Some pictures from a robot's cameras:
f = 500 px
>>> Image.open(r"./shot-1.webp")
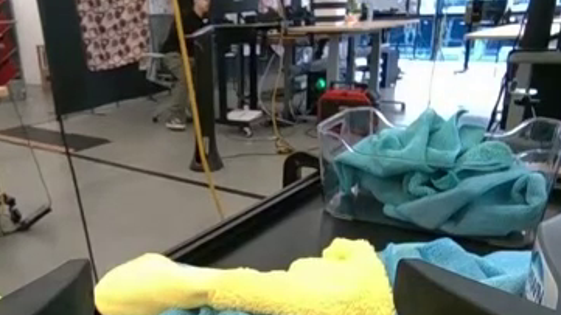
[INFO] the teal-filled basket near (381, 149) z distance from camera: 0.64 metres
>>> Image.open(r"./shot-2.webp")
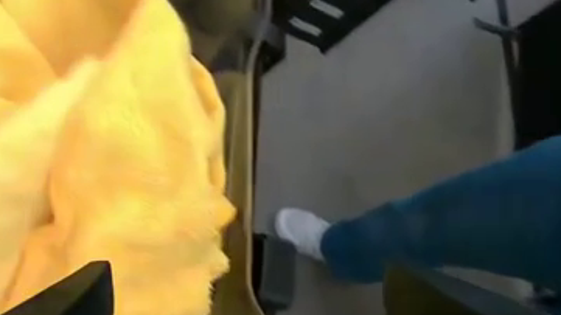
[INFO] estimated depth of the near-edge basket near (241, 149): 0.34 metres
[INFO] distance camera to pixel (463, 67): 2.15 metres
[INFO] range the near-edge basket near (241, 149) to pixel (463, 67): 1.98 metres
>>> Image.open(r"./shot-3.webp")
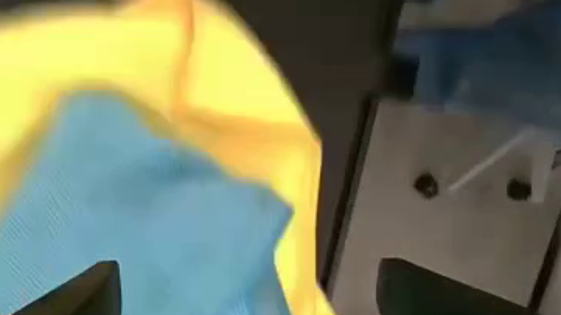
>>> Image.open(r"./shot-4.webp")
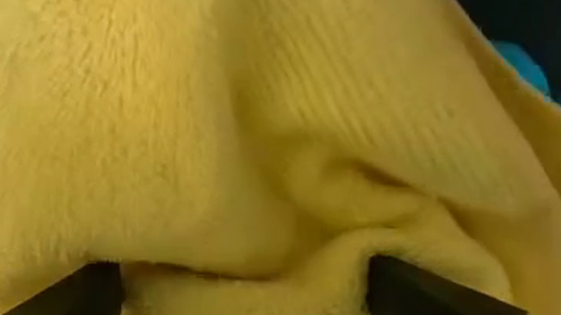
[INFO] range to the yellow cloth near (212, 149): 0.09 metres
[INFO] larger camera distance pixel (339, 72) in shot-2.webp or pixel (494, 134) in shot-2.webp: Pixel (494, 134) in shot-2.webp
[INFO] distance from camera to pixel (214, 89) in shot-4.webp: 0.09 metres
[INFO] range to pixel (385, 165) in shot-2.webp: 1.69 metres
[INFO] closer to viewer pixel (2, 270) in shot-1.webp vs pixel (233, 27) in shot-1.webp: Pixel (2, 270) in shot-1.webp
